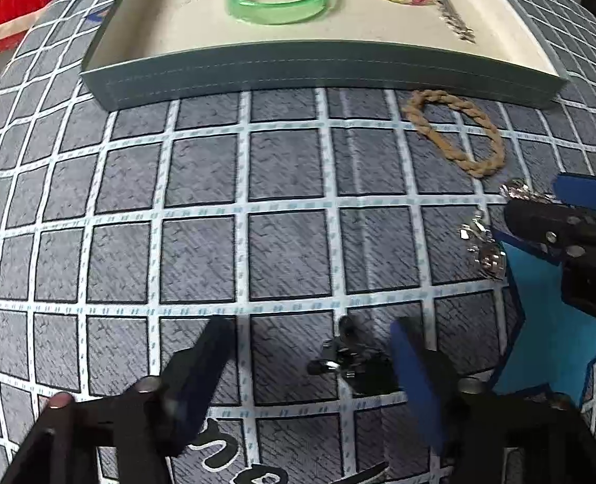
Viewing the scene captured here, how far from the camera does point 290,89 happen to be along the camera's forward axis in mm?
158

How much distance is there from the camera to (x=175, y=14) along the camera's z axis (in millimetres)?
174

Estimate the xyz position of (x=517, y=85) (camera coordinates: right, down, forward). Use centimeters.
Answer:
(13.4, -9.6, 14.7)

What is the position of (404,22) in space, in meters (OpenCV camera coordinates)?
(0.072, -0.152, 0.177)

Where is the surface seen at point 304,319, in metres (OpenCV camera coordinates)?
(0.002, 0.031, 0.127)

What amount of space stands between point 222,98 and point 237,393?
0.470ft

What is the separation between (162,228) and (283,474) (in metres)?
0.119

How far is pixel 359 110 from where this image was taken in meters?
0.156

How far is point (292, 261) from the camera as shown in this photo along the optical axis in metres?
0.134

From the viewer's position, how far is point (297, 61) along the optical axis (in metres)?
0.138

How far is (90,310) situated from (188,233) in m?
0.061

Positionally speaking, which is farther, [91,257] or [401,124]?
[401,124]

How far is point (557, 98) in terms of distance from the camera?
0.173 m

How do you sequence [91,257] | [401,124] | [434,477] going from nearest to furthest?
[434,477] < [91,257] < [401,124]

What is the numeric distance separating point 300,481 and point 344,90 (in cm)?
19.1

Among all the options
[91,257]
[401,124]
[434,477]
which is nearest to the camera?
[434,477]

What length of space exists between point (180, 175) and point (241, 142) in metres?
0.033

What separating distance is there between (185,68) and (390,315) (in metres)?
0.148

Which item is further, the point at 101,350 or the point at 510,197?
the point at 510,197

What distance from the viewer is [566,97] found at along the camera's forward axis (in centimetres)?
17.5

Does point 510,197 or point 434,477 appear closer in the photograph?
point 434,477

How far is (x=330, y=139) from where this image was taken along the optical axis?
0.150 meters

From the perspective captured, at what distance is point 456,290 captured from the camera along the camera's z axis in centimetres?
13.2
